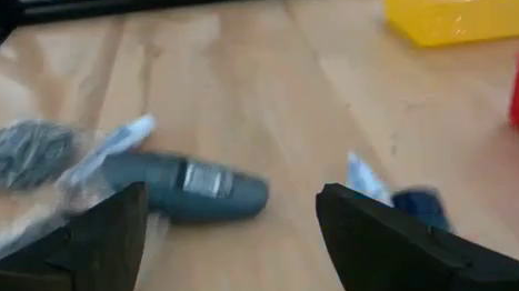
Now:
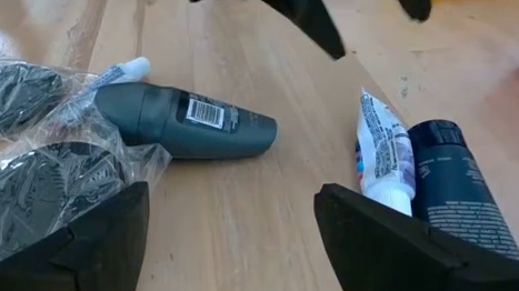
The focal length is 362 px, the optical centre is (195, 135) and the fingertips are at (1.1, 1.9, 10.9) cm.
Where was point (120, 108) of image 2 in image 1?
[125, 175]
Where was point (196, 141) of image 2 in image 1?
[193, 204]
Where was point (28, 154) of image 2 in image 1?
[42, 222]
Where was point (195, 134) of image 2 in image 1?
[192, 198]
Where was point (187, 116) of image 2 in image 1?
[185, 183]
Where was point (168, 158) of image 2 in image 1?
[167, 224]
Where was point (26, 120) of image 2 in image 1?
[41, 181]
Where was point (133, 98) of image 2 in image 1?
[137, 167]
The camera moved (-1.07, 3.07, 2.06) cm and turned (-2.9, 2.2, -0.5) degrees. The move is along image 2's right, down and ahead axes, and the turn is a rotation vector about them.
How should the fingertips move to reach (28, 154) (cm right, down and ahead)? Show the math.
In image 1: (42, 222)
Lens distortion: small
Without the rotation = (42, 222) rotated by (2.9, -2.2, 0.5) degrees = (26, 203)
Disparity in y = 203 - 154 = 49 px
Pixels from centre = 203 - 135 = 68 px
Depth = (focal length × move down - pixels from centre × move ahead) / disparity = (362 × 3.07 - 68 × 2.06) / 49 = (1111.34 - 140.08) / 49 = 971.26 / 49 = 19.8 cm
Right of the camera = (x - centre x) × depth / focal length = (28 - 195) × 19.8 / 362 = -9.1 cm
Down from the camera = (y - centre y) × depth / focal length = (154 - 135) × 19.8 / 362 = 1.0 cm
Offset = (right, down, depth) - fingertips = (-9.1, 1.0, 19.8) - (1.1, 1.9, 10.9) = (-10.2, -0.9, 8.9) cm
Between the fingers? no
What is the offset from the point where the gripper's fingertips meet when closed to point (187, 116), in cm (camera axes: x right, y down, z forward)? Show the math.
In image 1: (185, 183)
Lens distortion: small
Without the rotation = (185, 183) rotated by (2.9, -2.2, 0.5) degrees = (171, 164)
Disparity in y = 164 - 116 = 48 px
Pixels from centre = 164 - 135 = 29 px
Depth = (focal length × move down - pixels from centre × move ahead) / disparity = (362 × 3.07 - 29 × 2.06) / 48 = (1111.34 - 59.74) / 48 = 1051.6 / 48 = 21.9 cm
Right of the camera = (x - centre x) × depth / focal length = (187 - 195) × 21.9 / 362 = -0.5 cm
Down from the camera = (y - centre y) × depth / focal length = (116 - 135) × 21.9 / 362 = -1.1 cm
Offset = (right, down, depth) - fingertips = (-0.5, -1.1, 21.9) - (1.1, 1.9, 10.9) = (-1.6, -3.0, 11.0) cm
Between the fingers? no
